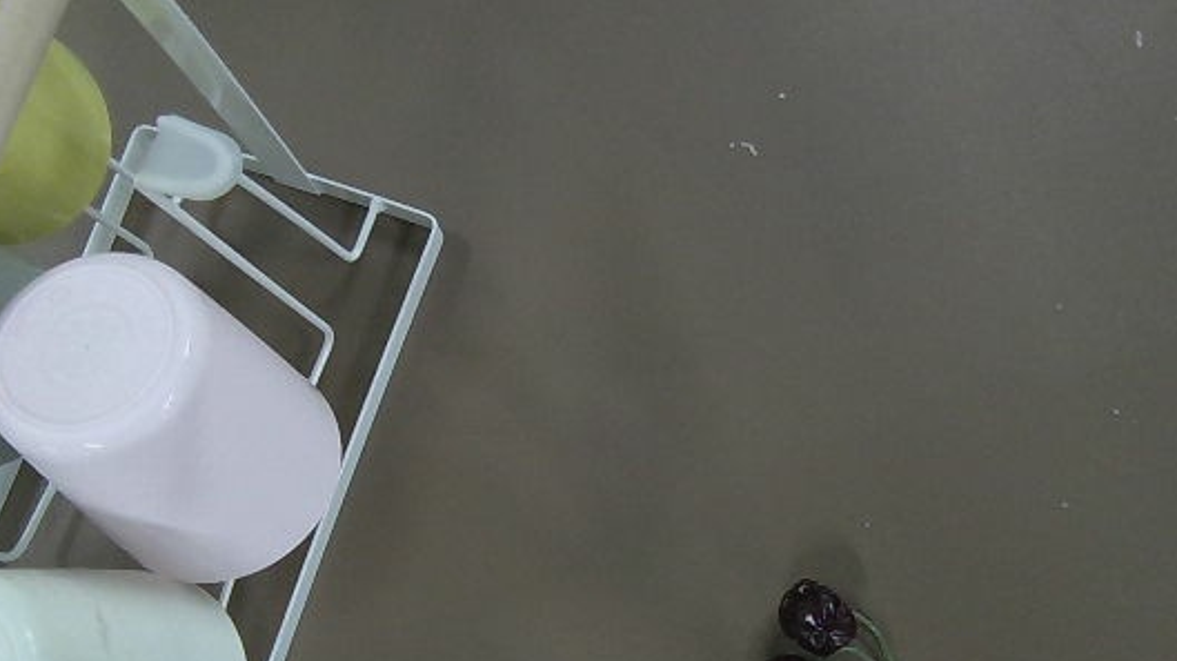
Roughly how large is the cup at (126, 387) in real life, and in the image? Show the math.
True span ≈ 9.9 cm
Edges: (20, 295), (302, 540)
Apparent span = sqrt((302 - 20)^2 + (540 - 295)^2) = 374 px
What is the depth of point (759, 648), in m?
0.385
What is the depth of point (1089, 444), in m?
0.393
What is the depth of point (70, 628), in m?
0.247
